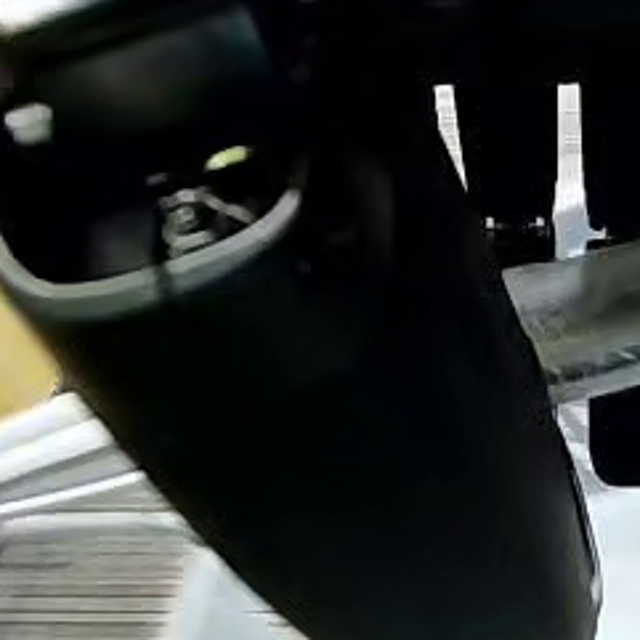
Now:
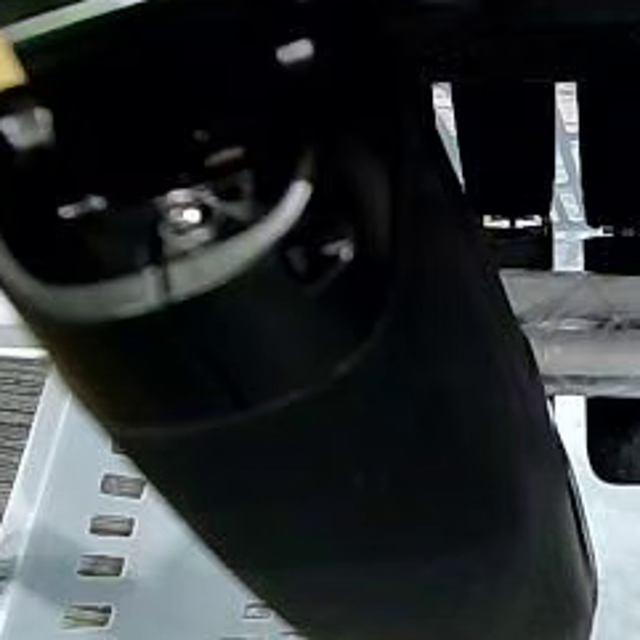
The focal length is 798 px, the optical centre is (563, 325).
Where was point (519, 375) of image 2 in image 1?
on the gripper
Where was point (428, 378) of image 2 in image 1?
on the gripper
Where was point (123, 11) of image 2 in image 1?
on the gripper
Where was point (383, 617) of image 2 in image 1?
on the gripper
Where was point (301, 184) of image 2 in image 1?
on the gripper
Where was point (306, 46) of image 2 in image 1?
on the gripper
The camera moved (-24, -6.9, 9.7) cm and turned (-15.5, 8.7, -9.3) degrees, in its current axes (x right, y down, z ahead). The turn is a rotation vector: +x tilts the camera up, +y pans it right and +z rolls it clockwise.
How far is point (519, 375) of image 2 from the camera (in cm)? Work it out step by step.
Same point in image 1: it moves with the camera, so can't triangulate
Depth: about 7.3 cm
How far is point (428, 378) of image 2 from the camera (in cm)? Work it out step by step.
Same point in image 1: it moves with the camera, so can't triangulate
Depth: about 6.2 cm
